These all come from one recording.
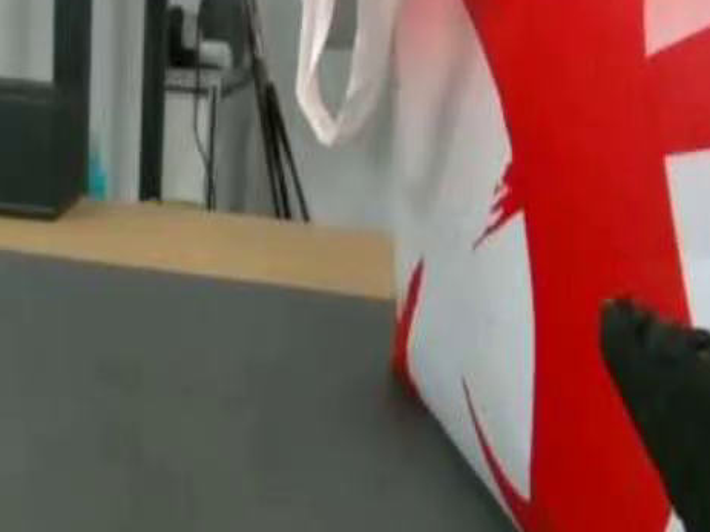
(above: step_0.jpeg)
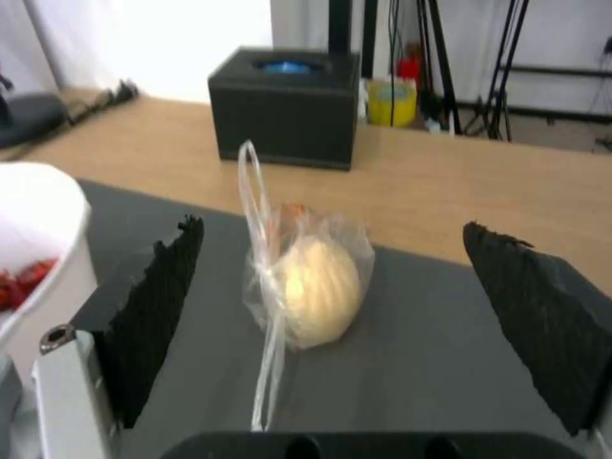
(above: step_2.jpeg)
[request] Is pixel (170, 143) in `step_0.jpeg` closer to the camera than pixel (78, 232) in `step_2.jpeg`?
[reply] nope
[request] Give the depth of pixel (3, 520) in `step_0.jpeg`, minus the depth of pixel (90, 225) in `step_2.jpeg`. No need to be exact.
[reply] -9 cm
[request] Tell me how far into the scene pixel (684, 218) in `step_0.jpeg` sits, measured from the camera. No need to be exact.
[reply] 23 cm
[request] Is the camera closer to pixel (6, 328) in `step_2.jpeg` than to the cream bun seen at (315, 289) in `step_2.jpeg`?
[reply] yep
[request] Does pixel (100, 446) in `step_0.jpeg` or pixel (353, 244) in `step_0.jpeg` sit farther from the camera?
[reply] pixel (353, 244) in `step_0.jpeg`
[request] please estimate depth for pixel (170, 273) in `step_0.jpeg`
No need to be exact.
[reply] 62 cm
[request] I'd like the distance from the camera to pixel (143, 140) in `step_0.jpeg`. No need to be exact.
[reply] 150 cm
